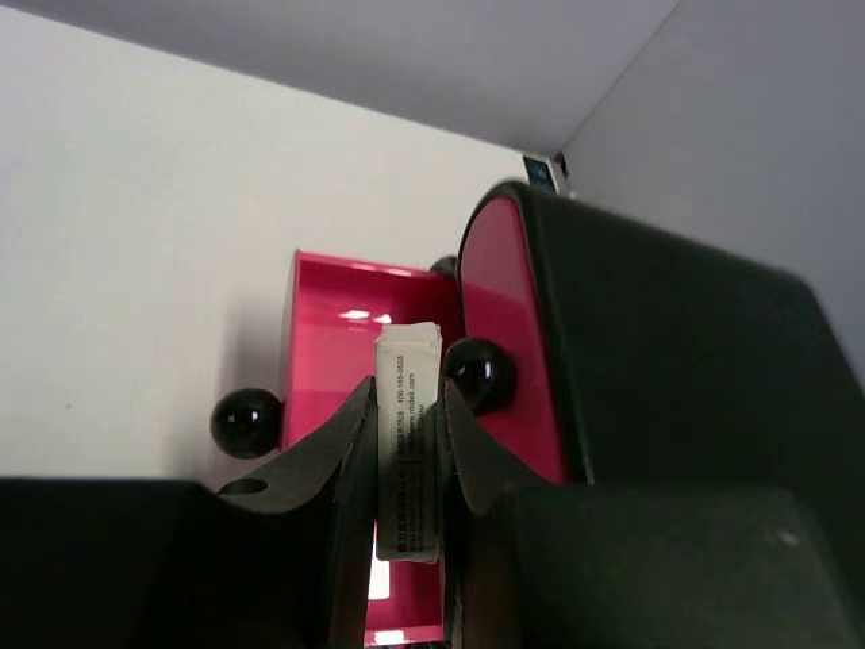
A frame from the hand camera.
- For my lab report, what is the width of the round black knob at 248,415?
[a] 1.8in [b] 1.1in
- b
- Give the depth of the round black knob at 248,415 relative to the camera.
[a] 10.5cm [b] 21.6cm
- b
